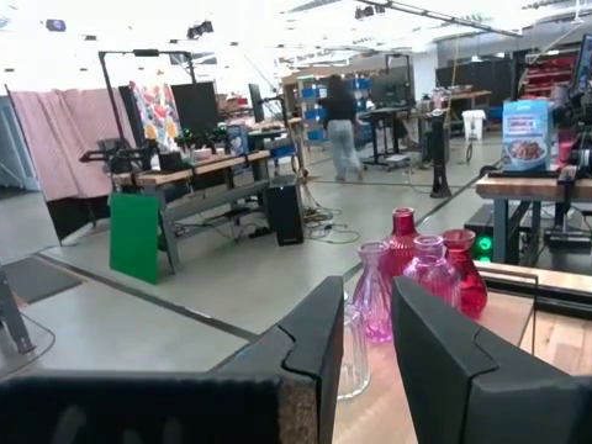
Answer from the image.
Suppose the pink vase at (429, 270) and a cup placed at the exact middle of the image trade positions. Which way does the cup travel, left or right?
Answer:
right
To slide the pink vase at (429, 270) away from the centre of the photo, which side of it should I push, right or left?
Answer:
left
